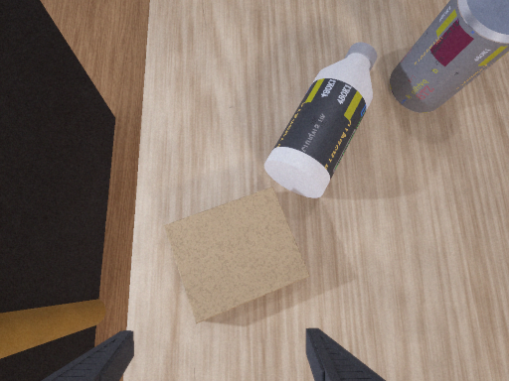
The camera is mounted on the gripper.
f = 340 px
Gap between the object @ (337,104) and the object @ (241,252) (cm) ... 1.3
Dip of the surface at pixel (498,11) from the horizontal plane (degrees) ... 0
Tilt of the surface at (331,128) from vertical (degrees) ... 77
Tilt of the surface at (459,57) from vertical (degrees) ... 0
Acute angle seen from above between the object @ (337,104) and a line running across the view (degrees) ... 61
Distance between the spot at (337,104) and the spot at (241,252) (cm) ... 15.6
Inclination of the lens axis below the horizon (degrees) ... 74
